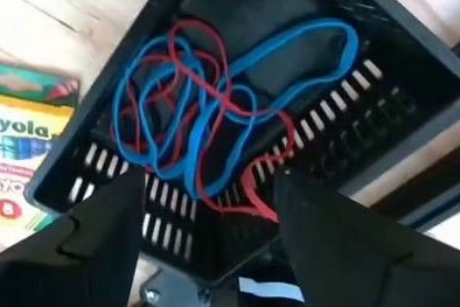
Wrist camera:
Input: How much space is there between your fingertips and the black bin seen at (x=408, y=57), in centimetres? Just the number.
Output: 10.6
